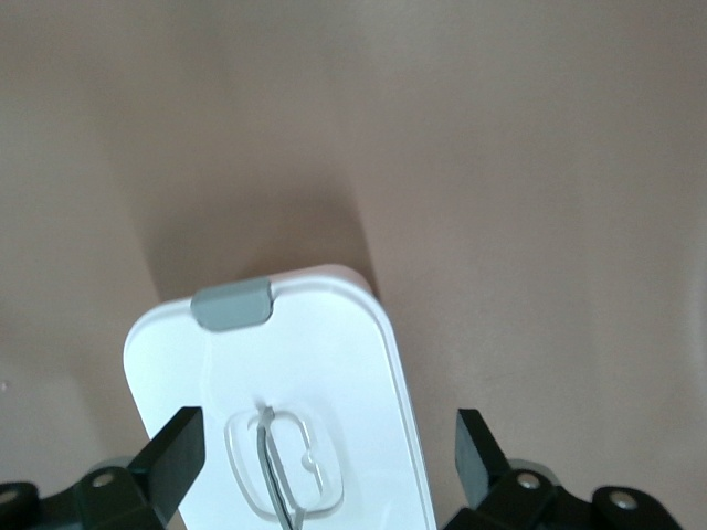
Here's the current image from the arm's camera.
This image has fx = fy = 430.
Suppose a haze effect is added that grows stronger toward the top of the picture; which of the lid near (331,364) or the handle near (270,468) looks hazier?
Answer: the lid
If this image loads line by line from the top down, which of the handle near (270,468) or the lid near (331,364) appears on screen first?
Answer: the lid
